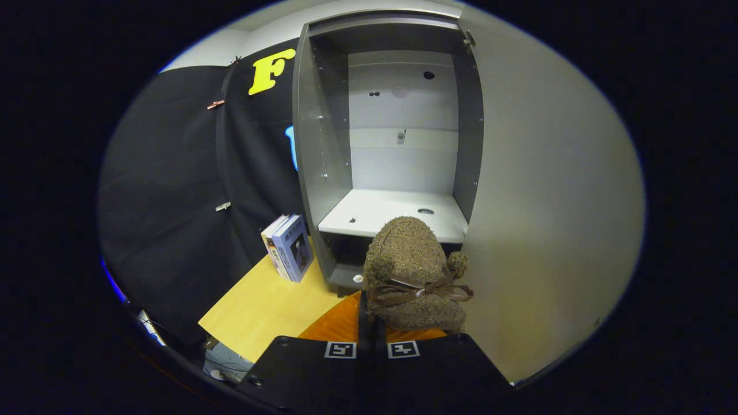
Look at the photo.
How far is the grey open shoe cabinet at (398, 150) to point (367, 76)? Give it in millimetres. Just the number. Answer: 319
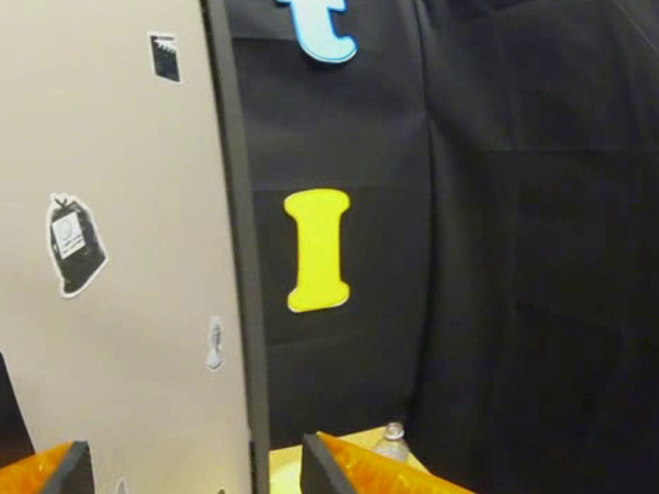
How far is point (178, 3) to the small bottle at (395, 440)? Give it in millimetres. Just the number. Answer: 740
